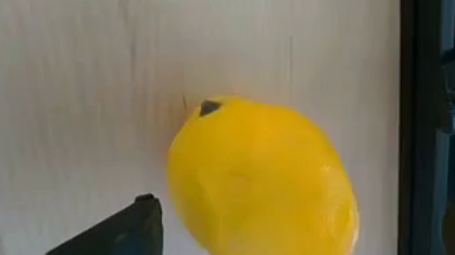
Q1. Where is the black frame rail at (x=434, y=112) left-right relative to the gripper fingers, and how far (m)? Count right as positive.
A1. 0.056

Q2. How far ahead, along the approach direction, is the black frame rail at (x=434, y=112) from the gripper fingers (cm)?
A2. 6.1

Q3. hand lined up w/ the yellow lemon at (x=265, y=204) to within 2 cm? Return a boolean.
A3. true

